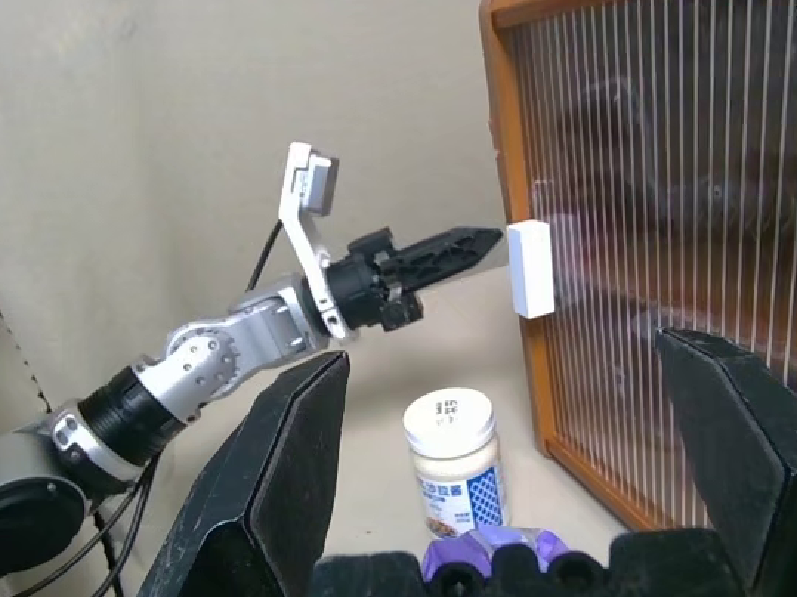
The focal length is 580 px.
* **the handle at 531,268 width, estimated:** 2.7 centimeters
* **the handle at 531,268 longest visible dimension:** 6.3 centimeters
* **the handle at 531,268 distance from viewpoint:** 36.4 centimeters
